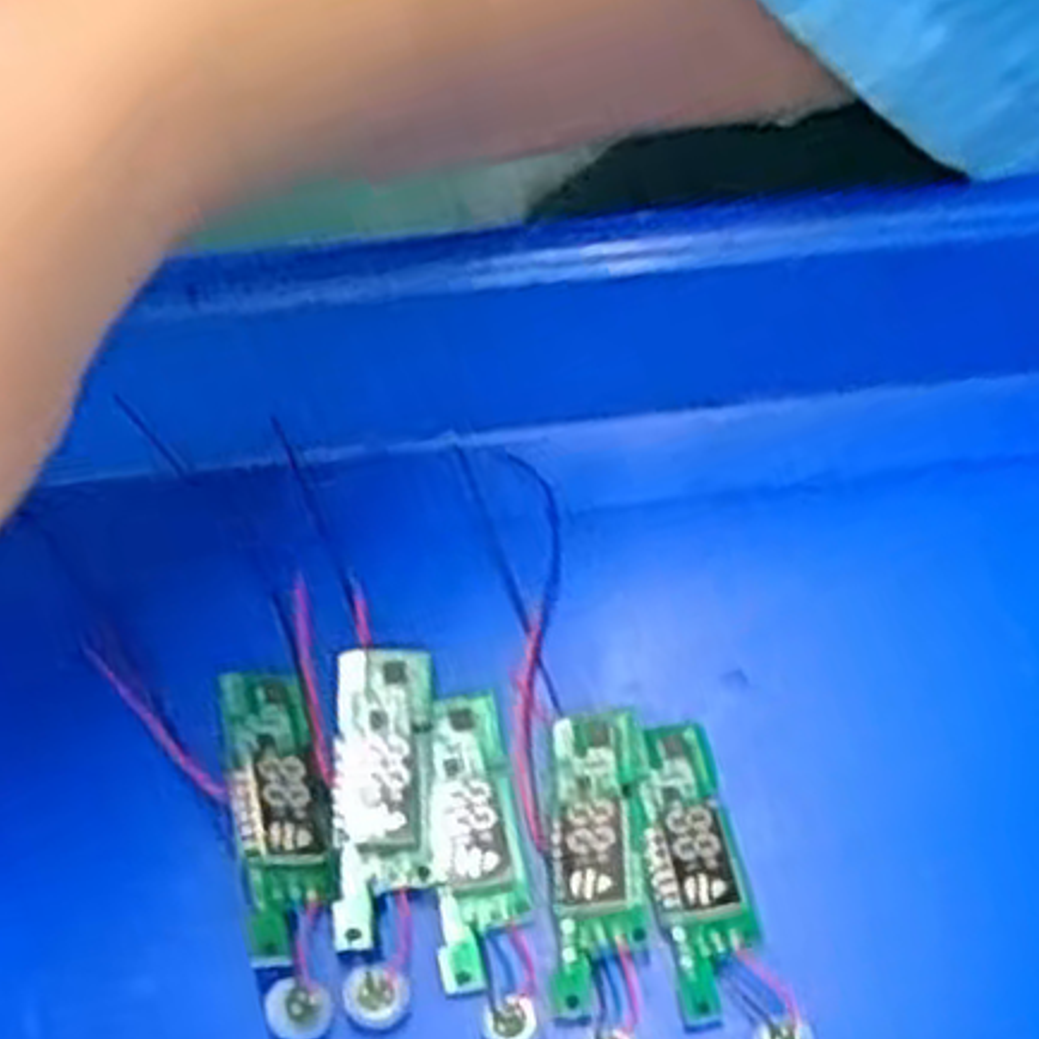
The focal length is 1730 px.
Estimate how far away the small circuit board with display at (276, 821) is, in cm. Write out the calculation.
Opposite edges: (253, 669), (296, 968)
True span: about 4.0 cm
Span in the image = sqrt((296 - 253)^2 + (968 - 669)^2) = 302 px
Distance from the camera = focal length * true span / span in the image = 1730 * 4.0 / 302 = 22.9 cm
